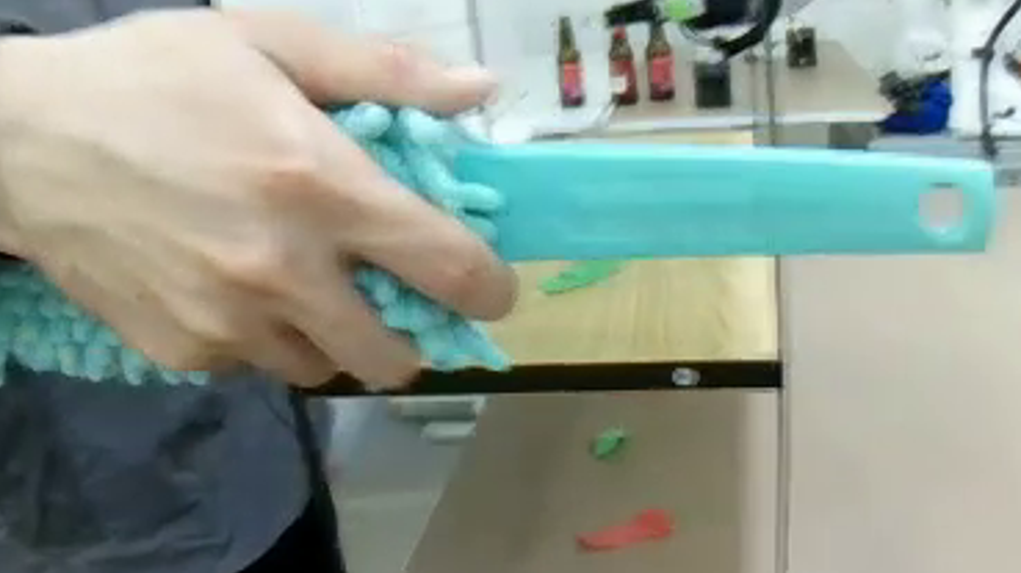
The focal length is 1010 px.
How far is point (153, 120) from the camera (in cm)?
22.3
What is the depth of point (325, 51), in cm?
24.5
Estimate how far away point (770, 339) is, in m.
0.387
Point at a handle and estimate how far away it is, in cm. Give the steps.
Position in the image: (582, 200)
Opposite edges: (724, 147), (726, 255)
Apparent size = sqrt((726 - 724)^2 + (255 - 147)^2) = 108 px
Actual size ≈ 2.9 cm
Depth = focal length * actual size / apparent size = 1010 * 2.9 / 108 = 27.1 cm
